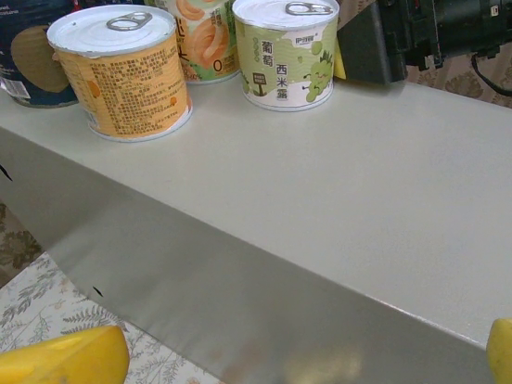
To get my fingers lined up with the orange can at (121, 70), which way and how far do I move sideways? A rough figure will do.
0.11 meters to the left
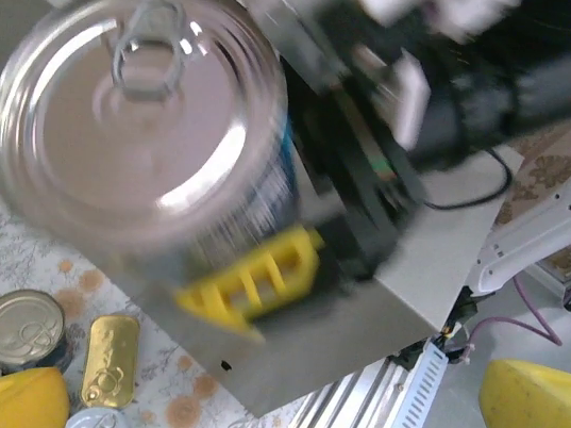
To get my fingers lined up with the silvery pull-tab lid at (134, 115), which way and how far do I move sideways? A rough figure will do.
0.04 meters to the left
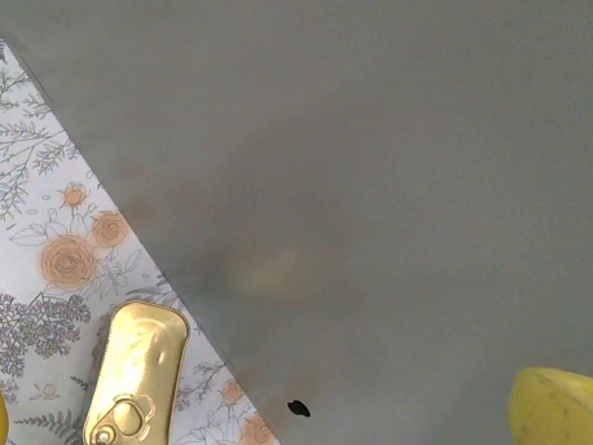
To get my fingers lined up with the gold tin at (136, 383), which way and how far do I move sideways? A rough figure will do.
0.07 meters to the left
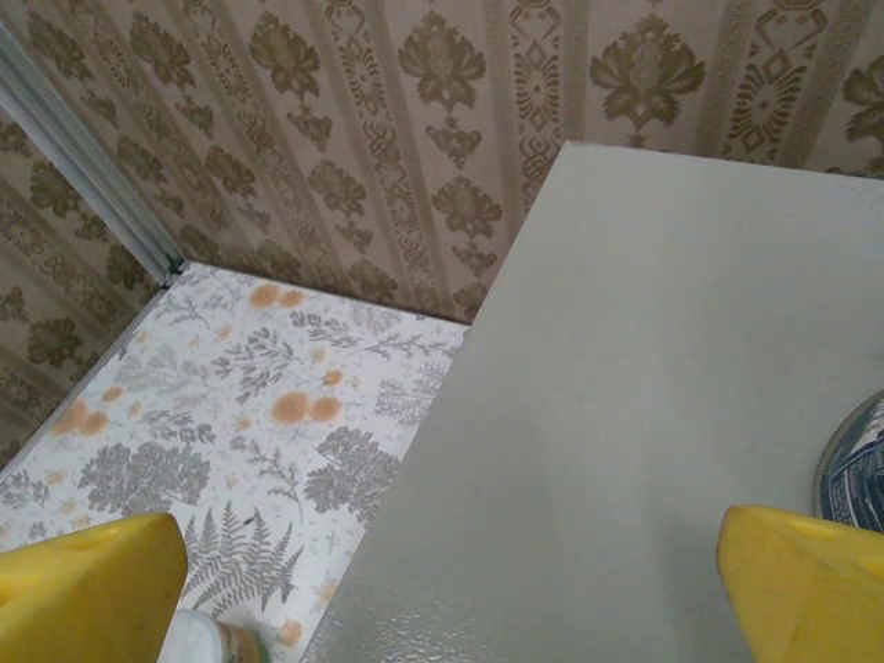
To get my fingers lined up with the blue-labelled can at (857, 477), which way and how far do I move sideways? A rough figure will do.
0.09 meters to the right
